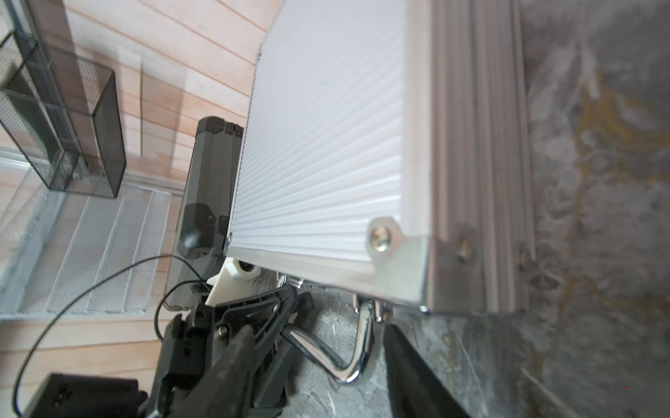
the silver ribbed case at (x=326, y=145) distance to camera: 91 mm
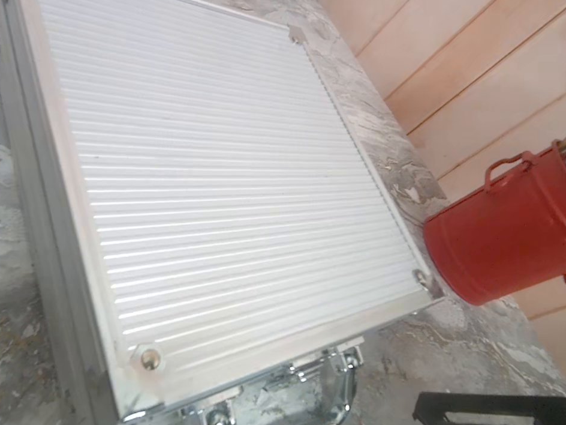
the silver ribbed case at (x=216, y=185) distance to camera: 178 mm
